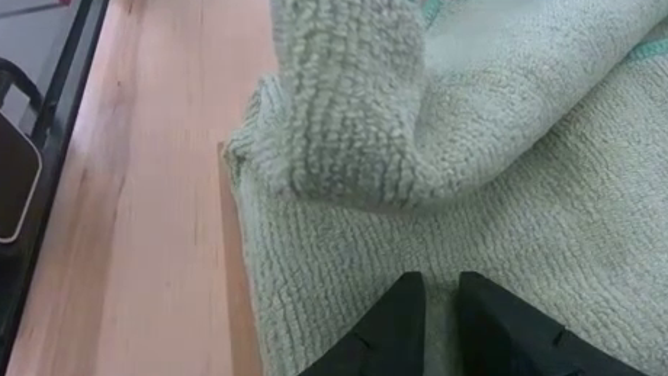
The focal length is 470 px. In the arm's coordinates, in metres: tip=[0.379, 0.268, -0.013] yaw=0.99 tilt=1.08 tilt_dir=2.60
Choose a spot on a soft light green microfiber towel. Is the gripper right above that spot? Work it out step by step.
Soft light green microfiber towel: pixel (554, 118)
Where the gripper would land: (442, 293)
Error right in the image ≈ 0.033 m
Error up in the image ≈ 0.047 m
Image right, in the arm's axes = (cos(yaw), sin(yaw)) = (cos(0.99), sin(0.99)) = (0.549, 0.836)
Image up, in the arm's axes = (-sin(yaw), cos(yaw)) = (-0.836, 0.549)
Move = error right * image right + error up * image up = 0.033 * (0.549, 0.836) + 0.047 * (-0.836, 0.549) = (-0.021, 0.053) m
New position = tip + move = (0.379, 0.268) + (-0.021, 0.053) = (0.358, 0.321) m
Distance to move = sqrt((-0.021)^2 + 0.053^2) = 0.057 m
Lined up (within 0.02 m)? 0.057 >= 0.02, so no
